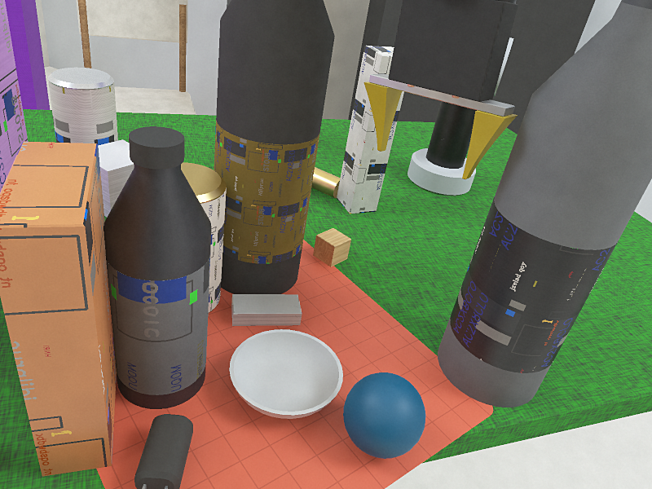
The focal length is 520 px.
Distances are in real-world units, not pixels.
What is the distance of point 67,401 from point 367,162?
425 millimetres

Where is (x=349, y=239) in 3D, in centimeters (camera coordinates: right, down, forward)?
(2.5, -0.6, 55.4)

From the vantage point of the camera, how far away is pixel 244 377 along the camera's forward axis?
1.307 feet

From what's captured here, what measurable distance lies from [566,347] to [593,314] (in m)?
0.080

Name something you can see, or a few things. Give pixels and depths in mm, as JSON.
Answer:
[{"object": "block", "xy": [266, 310], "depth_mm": 457}, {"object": "box", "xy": [59, 302], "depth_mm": 254}, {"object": "bowl", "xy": [285, 373], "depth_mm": 413}]

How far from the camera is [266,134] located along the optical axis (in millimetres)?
404

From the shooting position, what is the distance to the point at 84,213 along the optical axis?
0.796 feet

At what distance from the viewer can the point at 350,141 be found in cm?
63.3

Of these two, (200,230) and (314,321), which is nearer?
(200,230)

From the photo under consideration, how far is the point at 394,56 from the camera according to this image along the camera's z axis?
36.1cm

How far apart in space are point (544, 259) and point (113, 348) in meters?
0.305

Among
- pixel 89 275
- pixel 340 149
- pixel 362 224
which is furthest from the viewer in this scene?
pixel 340 149

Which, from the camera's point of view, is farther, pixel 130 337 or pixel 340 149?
pixel 340 149

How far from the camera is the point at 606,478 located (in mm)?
1504

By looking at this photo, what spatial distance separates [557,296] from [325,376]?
18.0 cm

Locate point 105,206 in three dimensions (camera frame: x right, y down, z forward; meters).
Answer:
(-0.236, -0.041, 0.560)

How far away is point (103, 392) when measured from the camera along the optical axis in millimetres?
296

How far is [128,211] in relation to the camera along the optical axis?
29.9 centimetres
